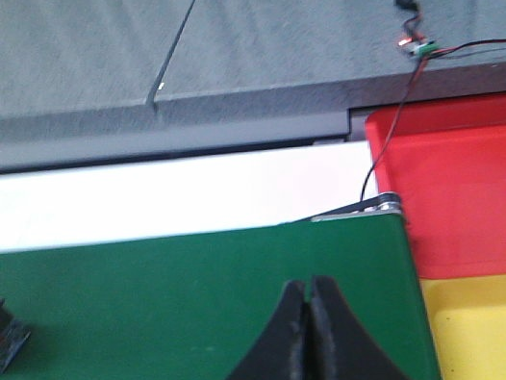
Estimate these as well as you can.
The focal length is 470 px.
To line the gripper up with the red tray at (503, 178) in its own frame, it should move 20.9 centimeters to the right and 9.6 centimeters down.
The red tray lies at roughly 50.1 centimeters from the camera.
